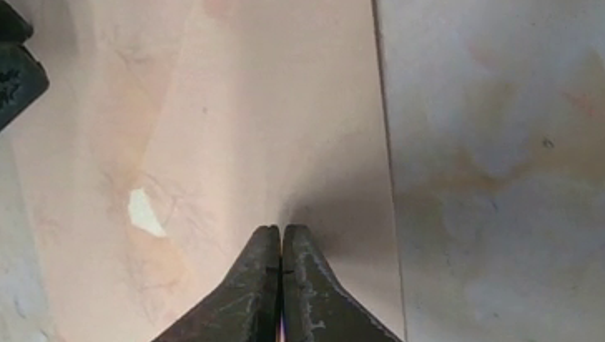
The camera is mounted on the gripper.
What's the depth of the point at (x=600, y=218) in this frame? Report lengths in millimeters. 115 millimeters, roughly.
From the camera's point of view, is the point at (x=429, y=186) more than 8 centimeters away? Yes
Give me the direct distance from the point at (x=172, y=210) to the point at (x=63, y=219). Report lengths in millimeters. ~42 millimeters
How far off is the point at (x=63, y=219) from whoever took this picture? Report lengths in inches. 7.6 inches or so.
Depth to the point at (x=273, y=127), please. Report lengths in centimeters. The depth is 14.3 centimeters.
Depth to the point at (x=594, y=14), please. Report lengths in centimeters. About 10.4 centimeters.
